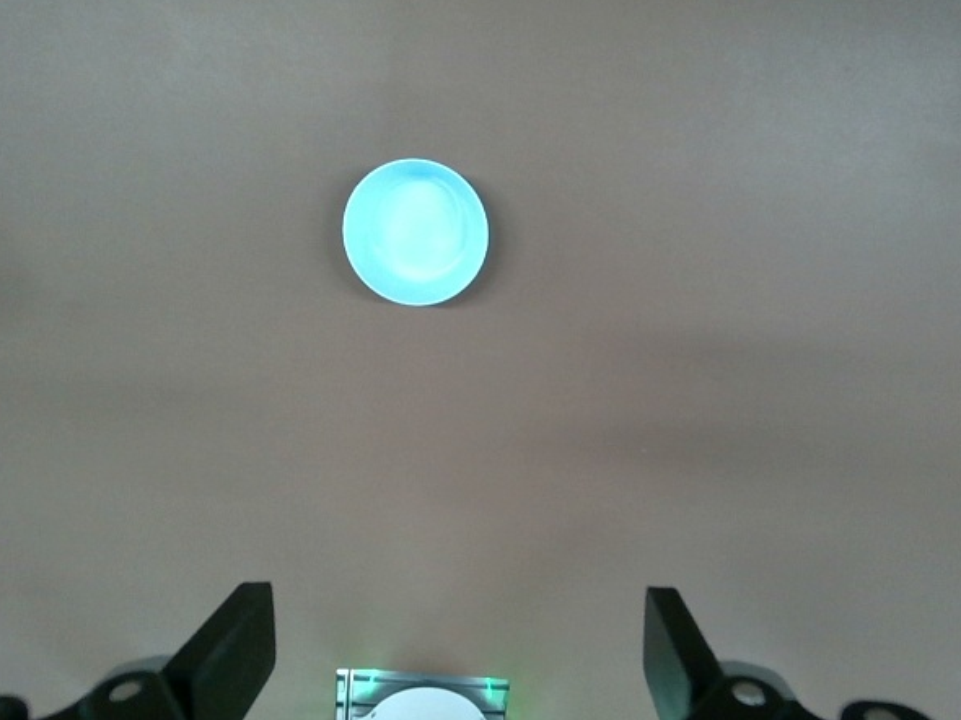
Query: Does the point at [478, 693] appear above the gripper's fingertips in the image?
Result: No.
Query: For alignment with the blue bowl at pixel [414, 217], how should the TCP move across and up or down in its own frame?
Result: To center the blue bowl at pixel [414, 217] on the tool axis, the gripper moves 2.7in left and 5.8in up.
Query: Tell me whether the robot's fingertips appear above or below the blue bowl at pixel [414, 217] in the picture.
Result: In the picture, the robot's fingertips are below the blue bowl at pixel [414, 217].
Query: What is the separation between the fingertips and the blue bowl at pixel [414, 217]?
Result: Measured at the fingertips, my distance to the blue bowl at pixel [414, 217] is 17.5in.
